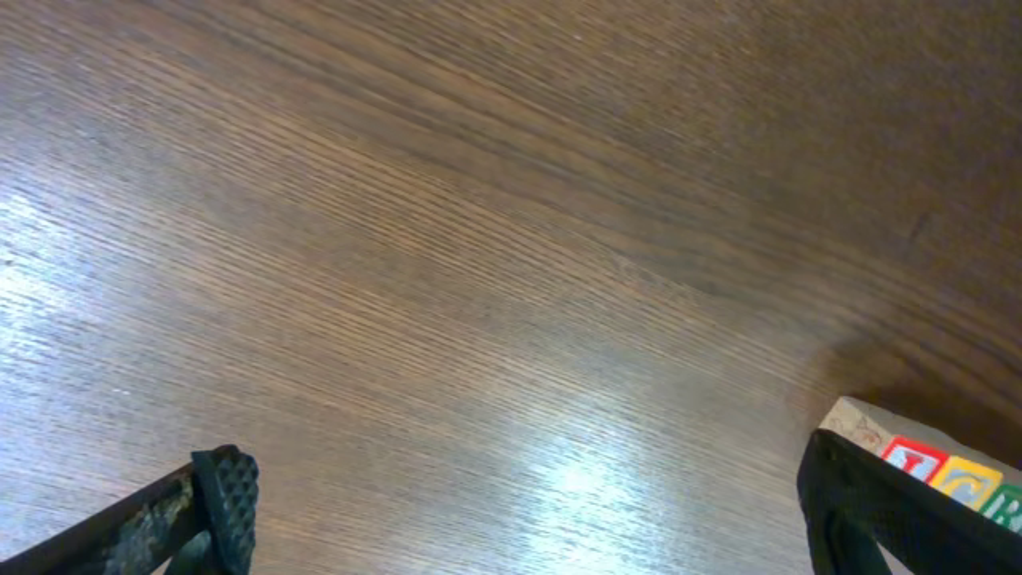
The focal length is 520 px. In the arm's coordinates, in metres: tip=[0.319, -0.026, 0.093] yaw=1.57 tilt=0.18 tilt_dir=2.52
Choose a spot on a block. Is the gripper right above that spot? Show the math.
Block: pixel (966, 479)
Where the gripper would land: (481, 292)
Gap right in the image ≈ 0.198 m
Gap up in the image ≈ -0.078 m
Image right, in the arm's axes = (cos(yaw), sin(yaw)) = (cos(1.57), sin(1.57)) = (0.001, 1.000)
Image up, in the arm's axes = (-sin(yaw), cos(yaw)) = (-1.000, 0.001)
Move = gap right · image right + gap up · image up = 0.198 · (0.001, 1.000) + (-0.078) · (-1.000, 0.001) = (0.078, 0.198) m
New position = tip + move = (0.319, -0.026) + (0.078, 0.198) = (0.397, 0.172) m
Distance to move = √(0.078² + 0.198²) = 0.213 m
Lined up (within 0.02 m)? 0.213 ≥ 0.02, so no
